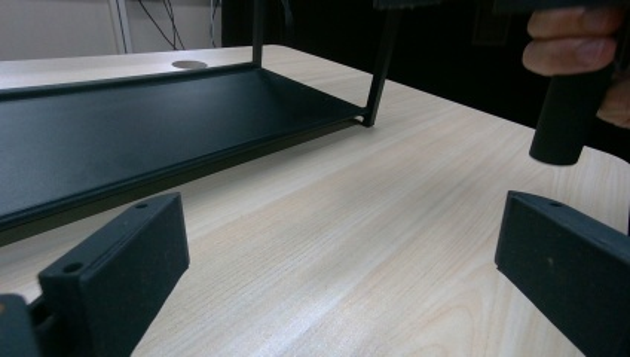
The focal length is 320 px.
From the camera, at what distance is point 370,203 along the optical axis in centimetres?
20.8

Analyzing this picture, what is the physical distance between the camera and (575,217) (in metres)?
0.074

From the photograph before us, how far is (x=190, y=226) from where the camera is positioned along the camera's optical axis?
0.171 meters

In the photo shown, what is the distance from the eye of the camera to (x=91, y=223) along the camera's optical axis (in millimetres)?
163

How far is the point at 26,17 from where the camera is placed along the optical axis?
1.150 metres

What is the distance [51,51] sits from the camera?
1.230 m

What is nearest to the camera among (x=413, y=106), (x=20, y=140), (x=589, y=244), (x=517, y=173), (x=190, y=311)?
(x=589, y=244)

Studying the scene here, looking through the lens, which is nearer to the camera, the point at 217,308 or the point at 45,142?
the point at 217,308

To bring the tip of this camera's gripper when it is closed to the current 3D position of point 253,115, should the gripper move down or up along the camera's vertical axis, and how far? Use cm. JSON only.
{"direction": "up", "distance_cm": 6.3}

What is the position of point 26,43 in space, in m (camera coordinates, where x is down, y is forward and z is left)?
(-0.497, 1.182, 1.065)

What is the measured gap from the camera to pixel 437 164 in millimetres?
266

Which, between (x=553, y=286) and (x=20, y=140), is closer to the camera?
(x=553, y=286)

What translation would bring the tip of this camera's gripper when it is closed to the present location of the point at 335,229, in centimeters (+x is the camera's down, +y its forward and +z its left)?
(2.1, 6.9, -0.2)

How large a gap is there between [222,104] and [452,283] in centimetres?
23.4

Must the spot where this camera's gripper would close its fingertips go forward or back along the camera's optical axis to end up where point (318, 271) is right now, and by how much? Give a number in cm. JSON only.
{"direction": "forward", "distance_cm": 4.2}

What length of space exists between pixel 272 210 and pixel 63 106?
19.5 cm

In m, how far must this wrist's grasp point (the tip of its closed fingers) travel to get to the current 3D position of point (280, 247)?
0.065

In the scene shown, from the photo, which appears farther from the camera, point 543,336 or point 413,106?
point 413,106

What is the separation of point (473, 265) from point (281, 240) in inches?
4.06

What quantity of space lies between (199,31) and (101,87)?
1.443m

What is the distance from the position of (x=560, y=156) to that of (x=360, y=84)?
290mm

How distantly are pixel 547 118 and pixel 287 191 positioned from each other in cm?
16.2

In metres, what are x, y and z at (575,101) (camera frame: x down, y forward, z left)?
(-0.042, 0.176, -0.143)

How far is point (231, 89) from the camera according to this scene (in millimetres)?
326

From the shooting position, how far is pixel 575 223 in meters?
0.072

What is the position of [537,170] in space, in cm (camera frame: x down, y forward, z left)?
(-0.7, 27.9, -19.3)

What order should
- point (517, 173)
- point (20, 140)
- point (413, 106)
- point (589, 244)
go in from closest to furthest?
point (589, 244), point (20, 140), point (517, 173), point (413, 106)
